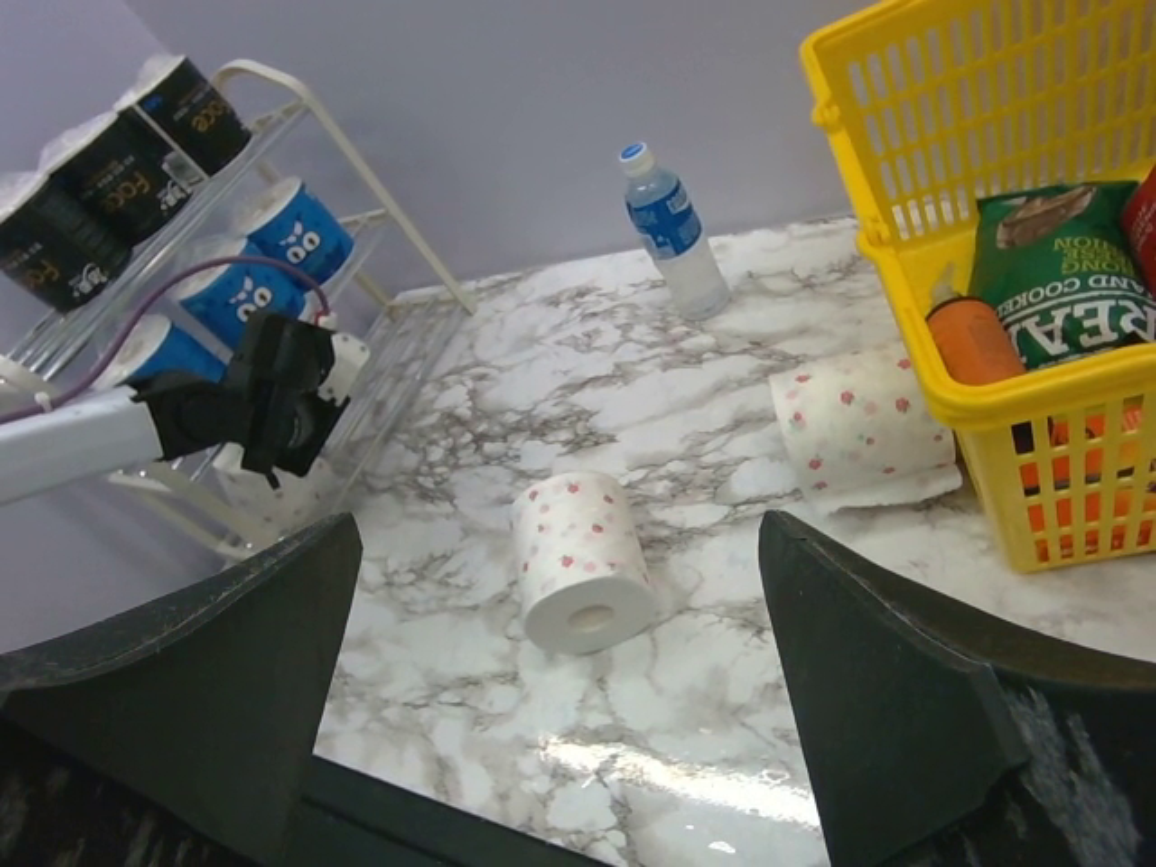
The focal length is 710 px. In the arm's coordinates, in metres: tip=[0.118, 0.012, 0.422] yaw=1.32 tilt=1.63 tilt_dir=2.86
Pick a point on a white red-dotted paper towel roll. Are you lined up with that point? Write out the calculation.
White red-dotted paper towel roll: pixel (864, 441)
Going straight down, the gripper lands: below the image
Gap right in the image ≈ 0.078 m
Gap up in the image ≈ 0.270 m
Image right, in the arm's axes = (cos(yaw), sin(yaw)) = (cos(1.32), sin(1.32)) = (0.248, 0.969)
Image up, in the arm's axes = (-sin(yaw), cos(yaw)) = (-0.969, 0.248)
Move = gap right × image right + gap up × image up = 0.078 × (0.248, 0.969) + 0.270 × (-0.969, 0.248) = (-0.242, 0.143) m
Target = tip + move = (0.118, 0.012) + (-0.242, 0.143) = (-0.124, 0.155) m
Length of the move = √((-0.242)² + 0.143²) = 0.281 m
Lined up (within 0.02 m)? 0.281 ≥ 0.02, so no
